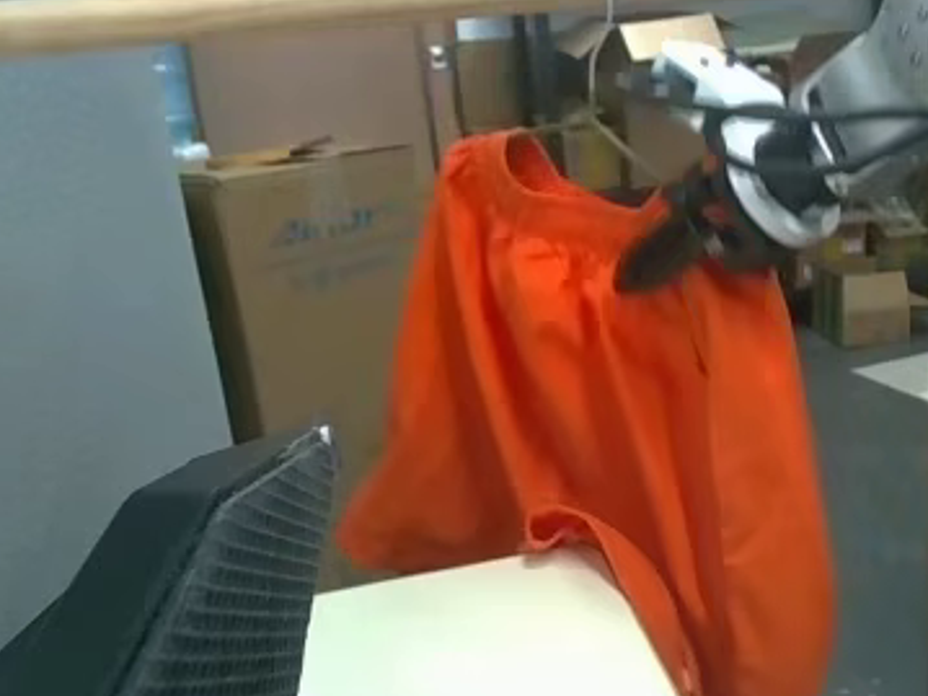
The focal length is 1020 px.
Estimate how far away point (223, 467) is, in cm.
8.6
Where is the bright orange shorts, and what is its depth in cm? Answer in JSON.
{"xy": [601, 389], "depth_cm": 56.0}
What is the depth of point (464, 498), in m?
0.64
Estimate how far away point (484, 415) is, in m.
0.60
